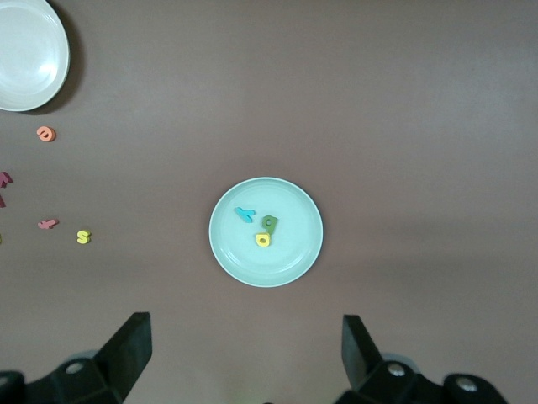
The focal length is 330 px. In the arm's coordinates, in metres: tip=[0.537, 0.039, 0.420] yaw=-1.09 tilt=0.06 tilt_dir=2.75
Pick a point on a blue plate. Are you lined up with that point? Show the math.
Blue plate: at (258, 264)
Where the gripper would land: (273, 200)
Gap right in the image ≈ -0.029 m
Gap up in the image ≈ -0.119 m
Image right, in the arm's axes = (cos(yaw), sin(yaw)) = (cos(-1.09), sin(-1.09)) = (0.462, -0.887)
Image up, in the arm's axes = (-sin(yaw), cos(yaw)) = (0.887, 0.462)
Move = gap right × image right + gap up × image up = -0.029 × (0.462, -0.887) + (-0.119) × (0.887, 0.462) = (-0.119, -0.029) m
Target = tip + move = (0.537, 0.039) + (-0.119, -0.029) = (0.418, 0.010) m
Distance to move = √((-0.119)² + (-0.029)²) = 0.122 m
Lined up (within 0.02 m)? 0.122 ≥ 0.02, so no
